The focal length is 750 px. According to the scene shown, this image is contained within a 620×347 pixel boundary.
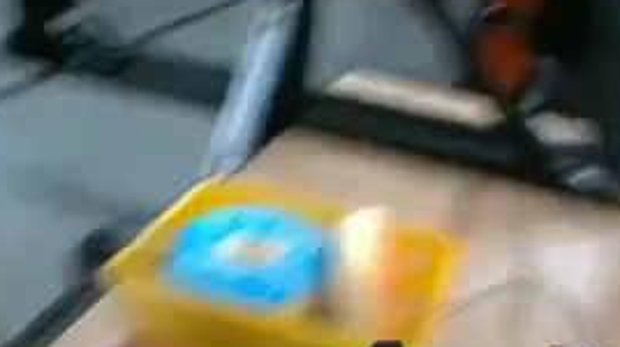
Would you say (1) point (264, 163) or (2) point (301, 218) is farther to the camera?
(1) point (264, 163)

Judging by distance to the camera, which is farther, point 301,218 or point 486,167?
point 486,167

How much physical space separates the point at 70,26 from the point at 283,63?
0.720ft

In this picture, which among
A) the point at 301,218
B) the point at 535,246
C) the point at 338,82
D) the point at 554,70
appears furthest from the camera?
the point at 338,82

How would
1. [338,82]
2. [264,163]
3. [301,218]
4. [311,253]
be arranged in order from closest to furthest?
[311,253] → [301,218] → [264,163] → [338,82]

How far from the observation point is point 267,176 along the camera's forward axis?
0.575m

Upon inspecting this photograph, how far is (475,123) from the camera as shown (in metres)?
0.663

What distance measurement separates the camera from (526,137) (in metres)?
0.593

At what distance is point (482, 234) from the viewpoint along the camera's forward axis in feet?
1.734

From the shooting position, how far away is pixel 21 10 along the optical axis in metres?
0.694

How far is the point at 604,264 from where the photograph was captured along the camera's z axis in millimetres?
503

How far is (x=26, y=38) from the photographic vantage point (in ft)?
2.314

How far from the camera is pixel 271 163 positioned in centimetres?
60.1

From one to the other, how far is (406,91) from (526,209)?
0.221m

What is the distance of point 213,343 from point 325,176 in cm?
25.9

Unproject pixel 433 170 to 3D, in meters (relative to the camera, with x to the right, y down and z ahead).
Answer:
(0.104, -0.002, 0.617)

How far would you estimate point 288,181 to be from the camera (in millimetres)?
575

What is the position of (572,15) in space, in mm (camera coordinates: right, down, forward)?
(70, -42, 195)

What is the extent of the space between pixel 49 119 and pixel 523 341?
235.2cm

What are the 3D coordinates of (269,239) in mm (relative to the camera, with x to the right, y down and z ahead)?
(-19, 33, 375)

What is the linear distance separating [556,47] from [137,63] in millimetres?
570

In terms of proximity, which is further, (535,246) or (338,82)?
(338,82)

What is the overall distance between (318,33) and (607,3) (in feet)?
1.535
